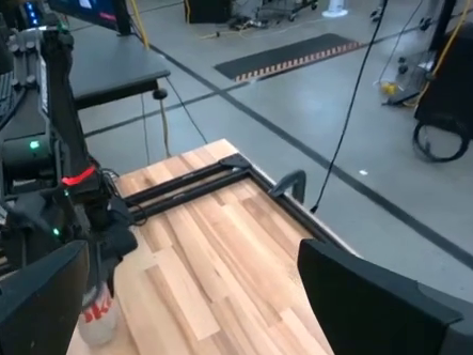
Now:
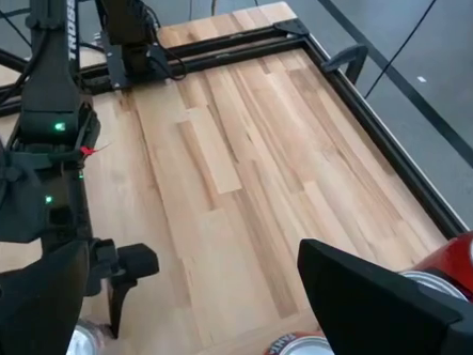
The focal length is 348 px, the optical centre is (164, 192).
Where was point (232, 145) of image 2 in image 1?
[202, 284]
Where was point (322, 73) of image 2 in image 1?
[271, 197]
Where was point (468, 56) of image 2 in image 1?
[393, 148]
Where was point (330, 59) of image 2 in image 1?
[275, 185]
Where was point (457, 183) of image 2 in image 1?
[429, 263]
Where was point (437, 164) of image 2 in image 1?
[404, 247]
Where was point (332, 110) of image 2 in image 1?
[288, 232]
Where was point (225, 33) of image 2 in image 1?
[178, 174]
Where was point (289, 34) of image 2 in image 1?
[235, 168]
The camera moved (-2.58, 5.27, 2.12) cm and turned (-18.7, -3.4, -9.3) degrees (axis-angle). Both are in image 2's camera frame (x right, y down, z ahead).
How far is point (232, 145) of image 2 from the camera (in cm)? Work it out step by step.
In image 1: (202, 284)
Lens distortion: small
Corrected for the turn = (202, 284) rotated by (18.7, 3.4, 9.3) degrees = (216, 175)
Disparity in y = 175 − 145 = 30 px
Pixels from centre = 175 − 192 = -17 px
Depth = (focal length × move down − pixels from centre × move ahead) ÷ disparity = (348 × 5.27 − (-17) × 2.12) ÷ 30 = (1833.96 − (-36.04)) ÷ 30 = 1870 ÷ 30 = 62.3 cm
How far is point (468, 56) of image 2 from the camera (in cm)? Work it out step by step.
In image 1: (393, 148)
Lens distortion: small
Corrected for the turn = (393, 148) rotated by (18.7, 3.4, 9.3) degrees = (460, 65)
Disparity in y = 65 − 56 = 9 px, too small to triangulate
Depth ≈ 196.1 cm
